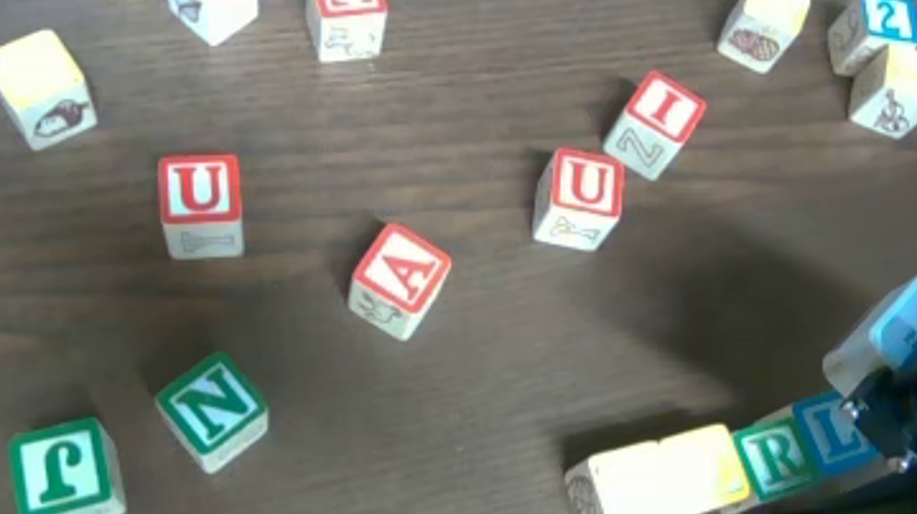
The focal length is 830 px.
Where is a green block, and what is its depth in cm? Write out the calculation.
Location: (212, 403)
Edge pixels: (178, 439), (251, 384)
Apparent size = √((251 - 178)² + (439 - 384)²) = 91 px
Physical size ≈ 3.1 cm
Depth = focal length × physical size / apparent size = 830 × 3.1 / 91 = 28.3 cm
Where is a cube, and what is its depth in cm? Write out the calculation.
Location: (36, 75)
Edge pixels: (7, 106), (80, 70)
Apparent size = √((80 - 7)² + (106 - 70)²) = 81 px
Physical size ≈ 3.1 cm
Depth = focal length × physical size / apparent size = 830 × 3.1 / 81 = 31.8 cm
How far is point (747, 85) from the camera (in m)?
0.423
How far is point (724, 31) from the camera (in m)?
0.420
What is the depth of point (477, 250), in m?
0.361
